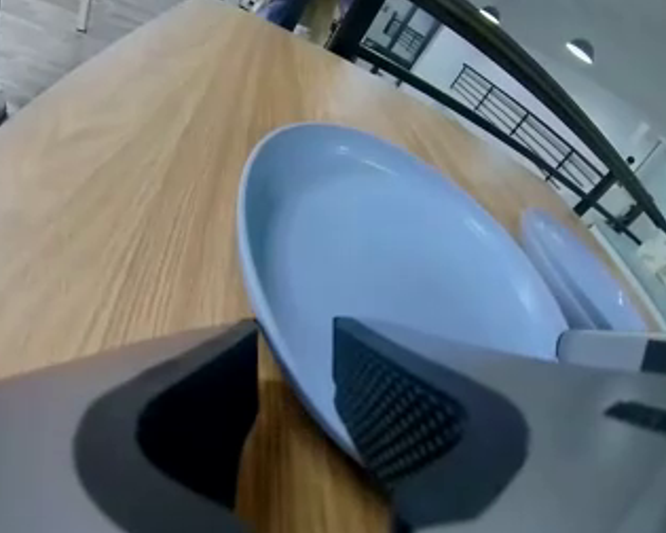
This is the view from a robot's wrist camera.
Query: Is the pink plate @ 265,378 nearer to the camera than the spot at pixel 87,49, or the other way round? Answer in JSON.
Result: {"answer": null}
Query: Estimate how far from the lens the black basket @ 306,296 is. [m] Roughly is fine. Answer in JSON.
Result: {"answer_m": null}
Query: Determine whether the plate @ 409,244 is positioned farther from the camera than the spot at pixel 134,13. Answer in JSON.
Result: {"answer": false}
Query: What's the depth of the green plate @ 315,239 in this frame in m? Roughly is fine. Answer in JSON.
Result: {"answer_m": null}
